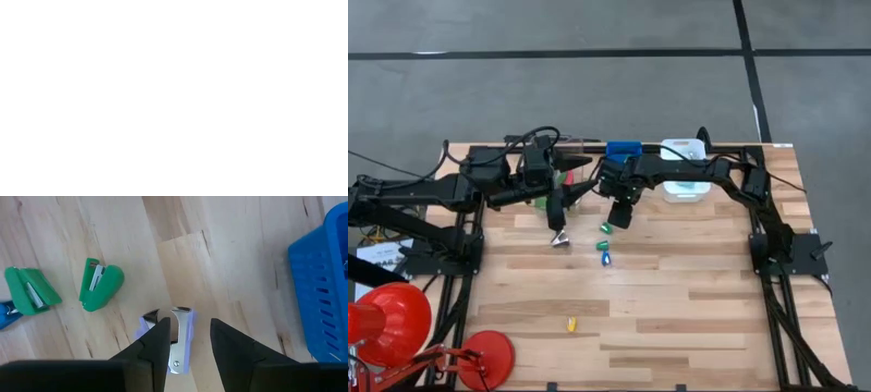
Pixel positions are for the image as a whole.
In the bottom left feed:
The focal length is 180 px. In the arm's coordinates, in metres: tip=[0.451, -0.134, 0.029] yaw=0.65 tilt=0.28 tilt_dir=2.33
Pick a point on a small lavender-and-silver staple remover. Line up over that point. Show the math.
Small lavender-and-silver staple remover: at (176, 338)
Going straight down, the gripper lands at: (189, 316)
Error right in the image ≈ -0.009 m
Error up in the image ≈ -0.020 m
Image right, in the arm's axes = (cos(yaw), sin(yaw)) = (cos(0.65), sin(0.65)) = (0.796, 0.605)
Image up, in the arm's axes = (-sin(yaw), cos(yaw)) = (-0.605, 0.796)
Move = error right × image right + error up × image up = -0.009 × (0.796, 0.605) + (-0.020) × (-0.605, 0.796) = (0.005, -0.021) m
New position = tip + move = (0.451, -0.134) + (0.005, -0.021) = (0.456, -0.155) m
Distance to move = √(0.005² + (-0.021)²) = 0.022 m
Lined up to begin with (within 0.02 m)? 0.022 ≥ 0.02, so no
